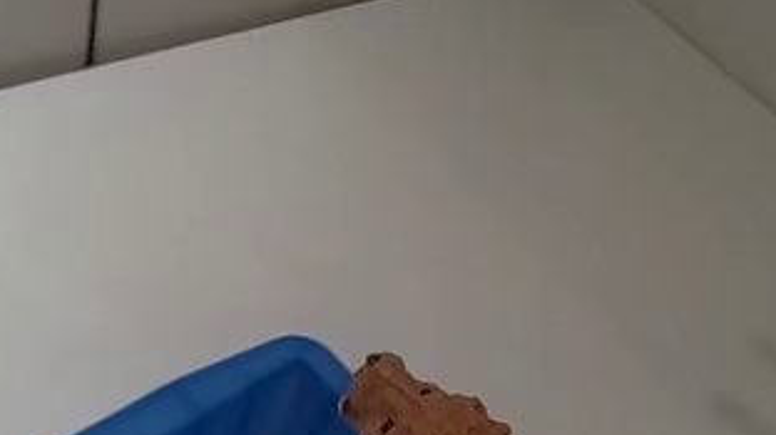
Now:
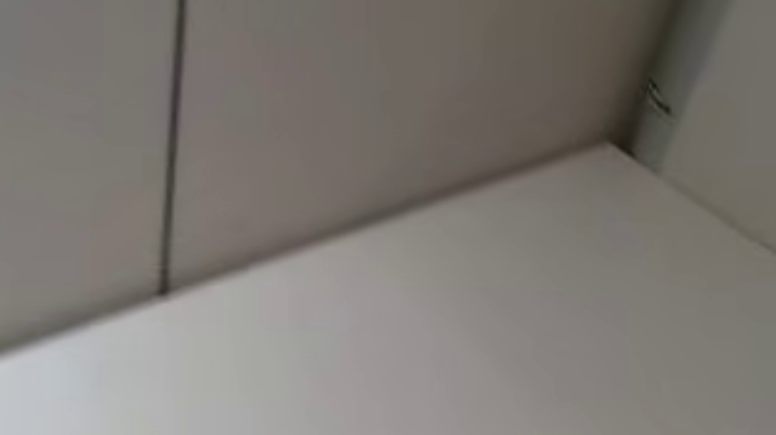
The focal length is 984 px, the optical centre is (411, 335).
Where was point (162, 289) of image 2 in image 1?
[88, 59]
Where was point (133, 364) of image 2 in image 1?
[53, 137]
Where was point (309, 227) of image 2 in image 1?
[255, 7]
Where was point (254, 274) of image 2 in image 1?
[192, 53]
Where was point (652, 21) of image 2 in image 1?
out of view
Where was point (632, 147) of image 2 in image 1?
out of view
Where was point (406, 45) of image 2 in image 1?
out of view
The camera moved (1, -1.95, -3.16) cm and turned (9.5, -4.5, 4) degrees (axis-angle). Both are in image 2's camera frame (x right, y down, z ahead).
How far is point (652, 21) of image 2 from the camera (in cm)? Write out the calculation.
Same point in image 1: out of view, so can't triangulate
Depth by eye: about 76.7 cm
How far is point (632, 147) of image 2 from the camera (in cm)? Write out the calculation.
Same point in image 1: out of view, so can't triangulate
Depth by eye: about 83.3 cm
